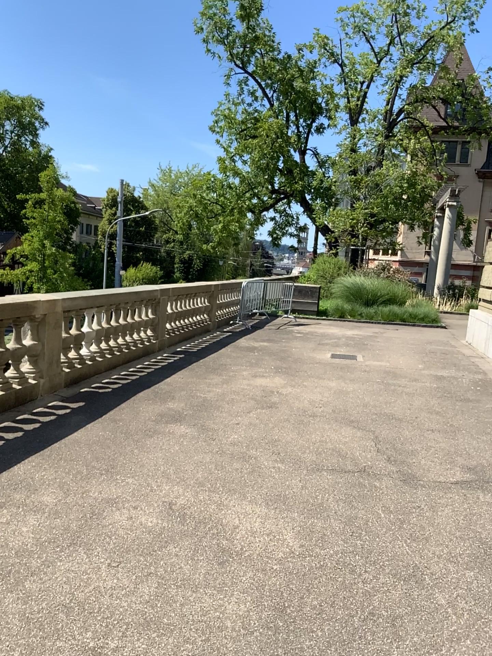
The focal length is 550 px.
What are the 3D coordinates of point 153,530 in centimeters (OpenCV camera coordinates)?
(-53, 121, 316)

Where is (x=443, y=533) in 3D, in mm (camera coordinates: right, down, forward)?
(1149, 1230, 3174)

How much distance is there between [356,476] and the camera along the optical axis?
3.93 meters

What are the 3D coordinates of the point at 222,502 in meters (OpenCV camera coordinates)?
(-0.14, 1.18, 3.57)

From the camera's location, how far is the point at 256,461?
4309mm

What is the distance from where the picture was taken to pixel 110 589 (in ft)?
8.41

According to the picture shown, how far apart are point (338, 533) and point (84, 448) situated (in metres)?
2.10

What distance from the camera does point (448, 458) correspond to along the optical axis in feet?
13.8

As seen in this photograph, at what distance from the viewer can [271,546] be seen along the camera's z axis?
9.85 feet

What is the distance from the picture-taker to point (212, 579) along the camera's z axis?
2668 millimetres

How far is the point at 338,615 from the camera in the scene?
7.98 feet

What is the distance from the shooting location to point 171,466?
4137mm

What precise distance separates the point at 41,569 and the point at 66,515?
0.52 meters

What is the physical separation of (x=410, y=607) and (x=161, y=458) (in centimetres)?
224

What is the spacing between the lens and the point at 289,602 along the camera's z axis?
8.18ft
